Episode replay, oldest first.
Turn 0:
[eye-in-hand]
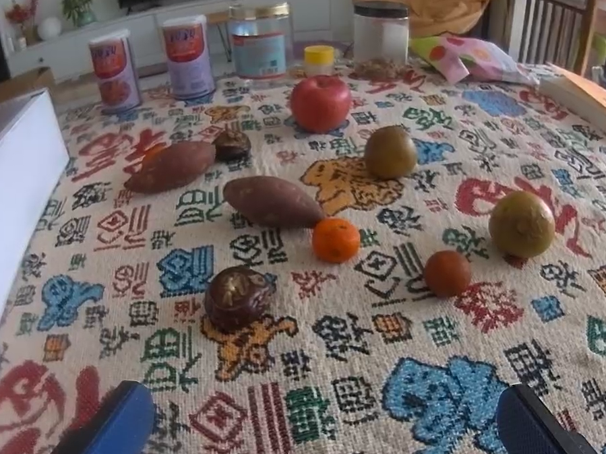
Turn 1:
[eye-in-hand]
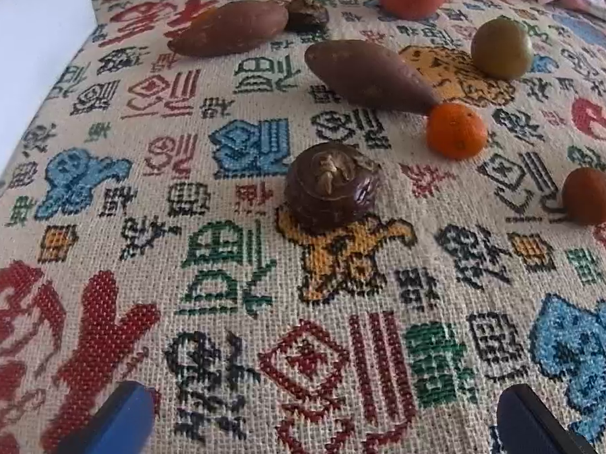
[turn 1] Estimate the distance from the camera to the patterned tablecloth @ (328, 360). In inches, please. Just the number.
5.8
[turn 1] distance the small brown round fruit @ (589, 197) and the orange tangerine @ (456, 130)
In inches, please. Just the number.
3.1
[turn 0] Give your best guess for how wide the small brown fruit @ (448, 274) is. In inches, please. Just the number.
1.2
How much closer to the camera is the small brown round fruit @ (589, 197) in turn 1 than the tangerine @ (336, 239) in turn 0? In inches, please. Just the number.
4.1
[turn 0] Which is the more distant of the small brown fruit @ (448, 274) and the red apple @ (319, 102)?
red apple
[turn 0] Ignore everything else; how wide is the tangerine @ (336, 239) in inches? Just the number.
1.4
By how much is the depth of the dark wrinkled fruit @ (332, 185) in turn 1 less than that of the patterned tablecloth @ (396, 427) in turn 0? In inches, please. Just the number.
1.3
